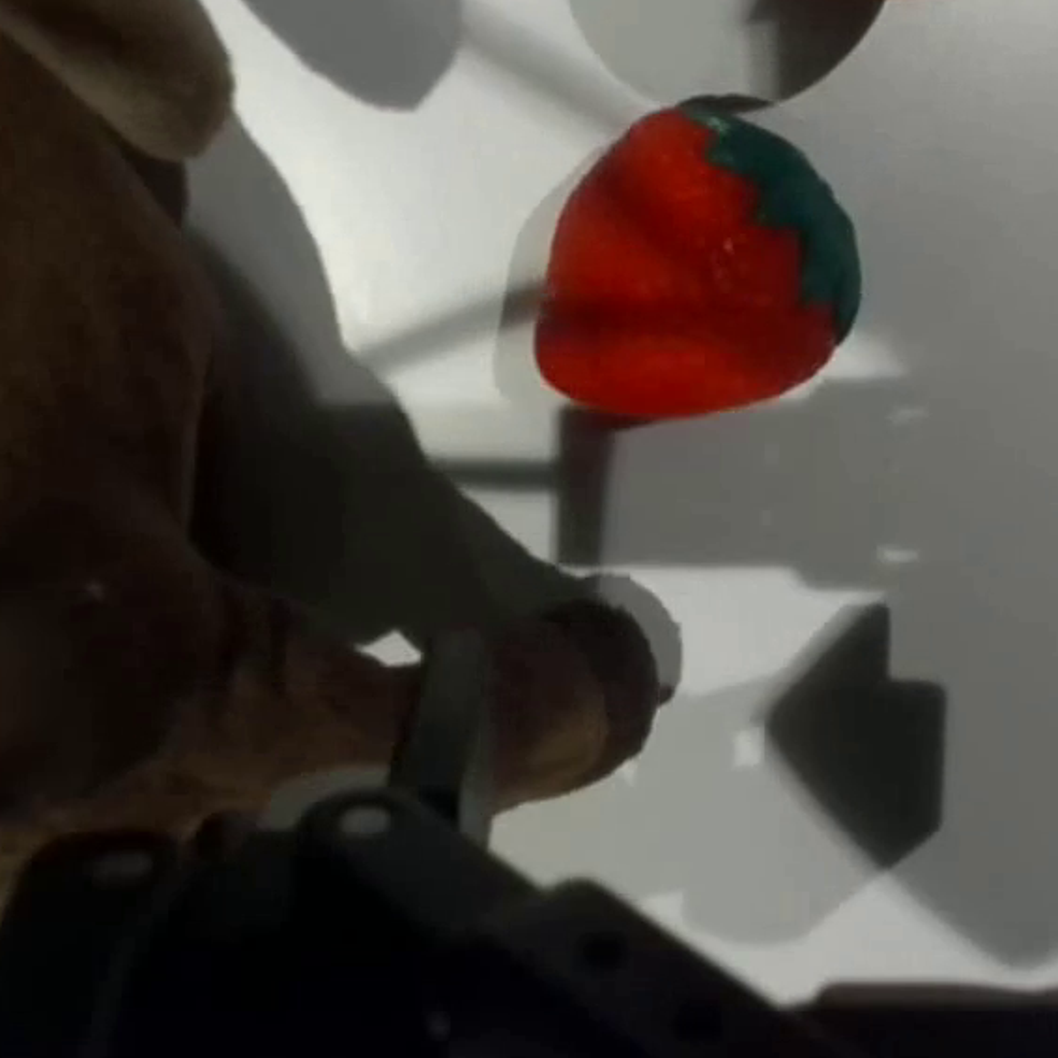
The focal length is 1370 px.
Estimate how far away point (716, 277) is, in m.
0.19
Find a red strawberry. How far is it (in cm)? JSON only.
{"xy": [703, 247], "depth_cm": 19.0}
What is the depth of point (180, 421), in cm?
18.7
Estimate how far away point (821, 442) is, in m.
0.24
